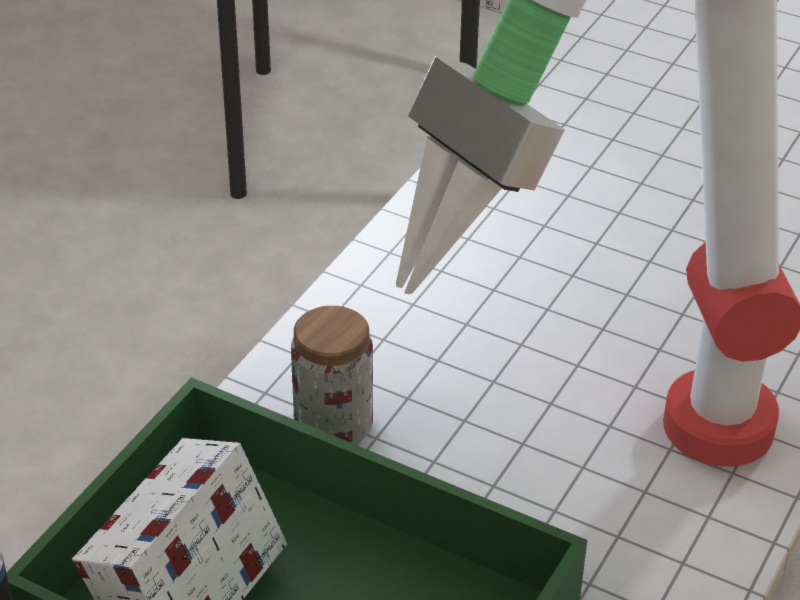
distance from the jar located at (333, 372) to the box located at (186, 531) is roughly 0.22 meters
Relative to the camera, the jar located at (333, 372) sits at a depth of 1.44 meters.
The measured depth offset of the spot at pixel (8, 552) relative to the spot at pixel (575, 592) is 0.89 meters.
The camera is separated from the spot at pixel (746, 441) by 1.48 meters.
